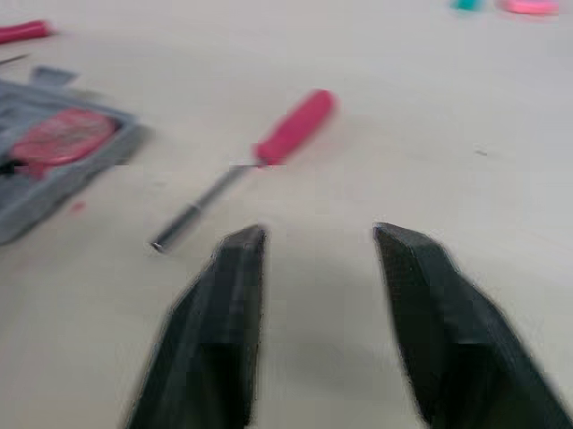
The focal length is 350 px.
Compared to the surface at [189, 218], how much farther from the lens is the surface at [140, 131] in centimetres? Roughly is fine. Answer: Around 7 cm
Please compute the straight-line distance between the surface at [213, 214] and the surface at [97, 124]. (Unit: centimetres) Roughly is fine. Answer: Around 12 cm
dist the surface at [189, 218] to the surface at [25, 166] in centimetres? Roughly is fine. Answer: Around 12 cm
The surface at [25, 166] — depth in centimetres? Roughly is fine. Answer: Around 23 cm
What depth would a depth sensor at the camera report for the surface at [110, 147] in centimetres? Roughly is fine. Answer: Around 24 cm
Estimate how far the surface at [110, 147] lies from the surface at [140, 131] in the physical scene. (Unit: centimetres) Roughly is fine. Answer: Around 4 cm
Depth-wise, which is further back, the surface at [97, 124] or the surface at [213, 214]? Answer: The surface at [97, 124]
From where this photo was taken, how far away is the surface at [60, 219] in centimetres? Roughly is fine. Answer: Around 21 cm
